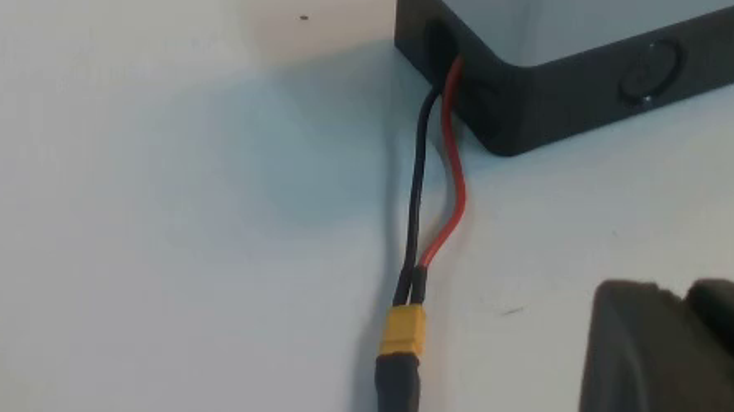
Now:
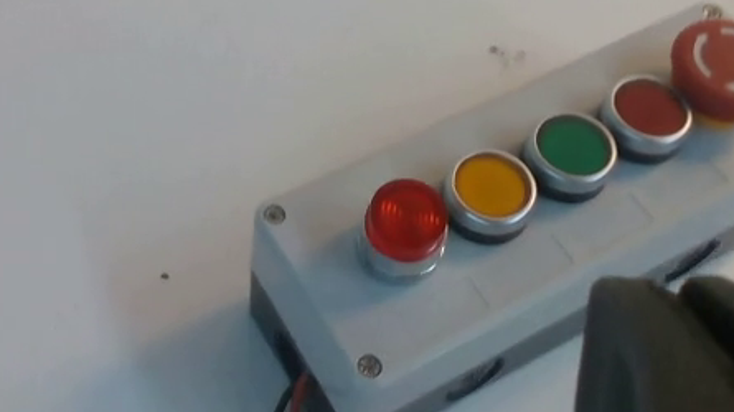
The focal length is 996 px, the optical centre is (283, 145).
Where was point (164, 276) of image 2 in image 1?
[302, 17]
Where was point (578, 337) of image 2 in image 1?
out of view
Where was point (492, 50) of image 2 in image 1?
out of view
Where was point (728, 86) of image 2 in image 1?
out of view
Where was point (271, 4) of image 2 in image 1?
out of view
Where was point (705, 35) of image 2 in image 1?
out of view
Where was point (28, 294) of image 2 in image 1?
[165, 28]
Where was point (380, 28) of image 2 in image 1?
out of view
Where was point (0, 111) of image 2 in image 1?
out of view
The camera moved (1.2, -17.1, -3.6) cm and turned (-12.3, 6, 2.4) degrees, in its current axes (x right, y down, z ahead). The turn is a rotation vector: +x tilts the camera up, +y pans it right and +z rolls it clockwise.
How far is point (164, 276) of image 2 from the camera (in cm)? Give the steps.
In image 1: (302, 17)
Lens distortion: small
Corrected for the turn = (302, 17) rotated by (12.3, -6, -2.4) degrees = (185, -210)
Shift in y = -210 - 276 = -486 px
Pixels from centre = -210 - 145 = -355 px
Depth = (focal length · move down - pixels from centre · move ahead) / shift = (996 · (-17.1) - (-355) · (-3.6)) / (-486) = (-17031.6 - 1278) / (-486) = -18309.6 / (-486) = 37.7 cm
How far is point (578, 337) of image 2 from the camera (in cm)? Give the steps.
In image 1: out of view, so can't triangulate
Depth ≈ 37.3 cm
